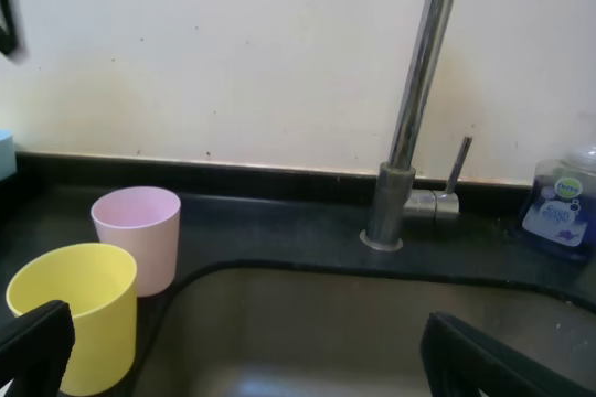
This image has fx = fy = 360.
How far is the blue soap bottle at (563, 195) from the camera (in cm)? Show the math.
Real size ≈ 11.5 cm
Opposite edges: (563, 157), (563, 256)
Size in pixels = 256 - 157 = 99 px
Distance from the camera = focal length * real size / size in pixels = 360 * 11.5 / 99 = 41.8 cm
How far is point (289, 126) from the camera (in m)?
0.495
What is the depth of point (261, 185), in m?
0.514
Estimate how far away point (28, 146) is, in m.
0.544
